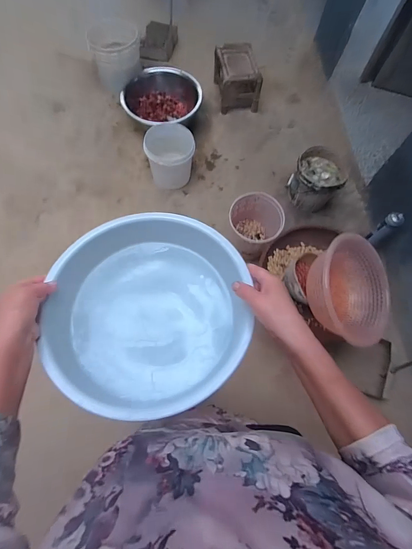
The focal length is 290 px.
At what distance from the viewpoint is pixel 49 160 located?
1.76 m

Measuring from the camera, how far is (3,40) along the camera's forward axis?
6.215 ft

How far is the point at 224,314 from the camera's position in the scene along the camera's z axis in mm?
502

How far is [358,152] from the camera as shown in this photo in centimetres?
168.7

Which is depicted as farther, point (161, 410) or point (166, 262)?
point (166, 262)

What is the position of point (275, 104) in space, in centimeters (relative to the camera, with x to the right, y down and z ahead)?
(49.1, -120.1, 204.5)

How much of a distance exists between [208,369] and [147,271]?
0.21 m

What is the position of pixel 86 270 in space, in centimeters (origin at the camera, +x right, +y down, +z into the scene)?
(-21.3, -0.7, 51.6)

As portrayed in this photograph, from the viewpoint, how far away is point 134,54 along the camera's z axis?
69.05 inches

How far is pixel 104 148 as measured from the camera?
1759mm

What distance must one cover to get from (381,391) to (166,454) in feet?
4.42

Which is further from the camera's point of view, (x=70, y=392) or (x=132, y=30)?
(x=132, y=30)

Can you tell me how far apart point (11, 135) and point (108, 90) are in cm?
69.6

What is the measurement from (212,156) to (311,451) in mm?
1696

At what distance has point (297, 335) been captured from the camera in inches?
14.22

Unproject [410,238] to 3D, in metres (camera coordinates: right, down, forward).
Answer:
(0.937, -0.163, 1.328)

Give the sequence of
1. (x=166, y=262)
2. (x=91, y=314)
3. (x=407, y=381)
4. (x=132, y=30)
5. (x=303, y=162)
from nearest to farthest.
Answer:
(x=91, y=314) < (x=166, y=262) < (x=407, y=381) < (x=303, y=162) < (x=132, y=30)

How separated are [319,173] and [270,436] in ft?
4.76

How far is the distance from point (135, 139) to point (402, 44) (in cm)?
160.1

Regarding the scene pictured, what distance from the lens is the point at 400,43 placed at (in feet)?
5.31

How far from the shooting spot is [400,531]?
0.21 m

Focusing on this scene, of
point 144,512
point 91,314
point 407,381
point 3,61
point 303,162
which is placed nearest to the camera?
point 144,512
